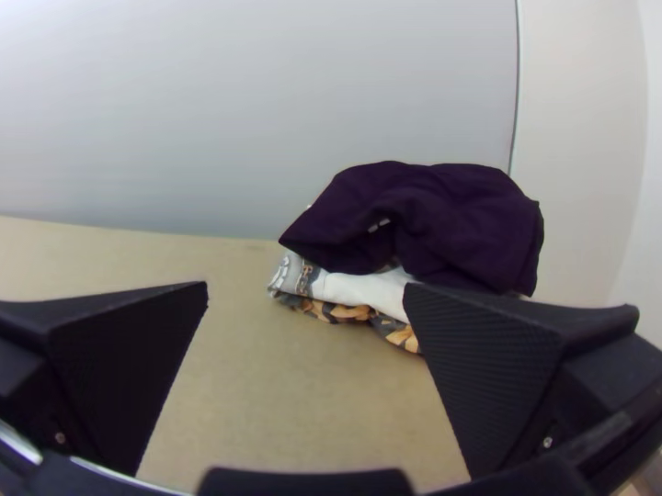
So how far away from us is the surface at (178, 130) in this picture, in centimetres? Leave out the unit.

51.2

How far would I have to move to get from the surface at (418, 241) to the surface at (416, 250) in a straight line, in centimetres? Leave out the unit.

1.0

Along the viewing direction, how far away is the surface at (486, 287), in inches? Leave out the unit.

9.3

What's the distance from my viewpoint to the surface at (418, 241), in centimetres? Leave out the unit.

27.1

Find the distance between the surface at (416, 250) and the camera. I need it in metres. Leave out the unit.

0.277

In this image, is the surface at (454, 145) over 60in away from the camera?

Nope

